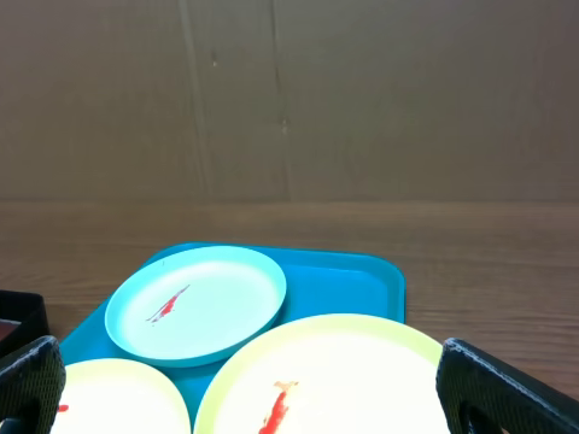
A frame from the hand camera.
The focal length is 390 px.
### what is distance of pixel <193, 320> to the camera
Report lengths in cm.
38.7 cm or so.

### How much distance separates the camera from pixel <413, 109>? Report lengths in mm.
It's 551 mm away.

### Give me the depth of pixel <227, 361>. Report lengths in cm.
Approximately 33.6 cm.

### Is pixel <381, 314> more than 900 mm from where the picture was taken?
no

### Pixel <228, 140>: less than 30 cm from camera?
no

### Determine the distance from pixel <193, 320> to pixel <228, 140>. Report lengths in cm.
33.3 cm or so.

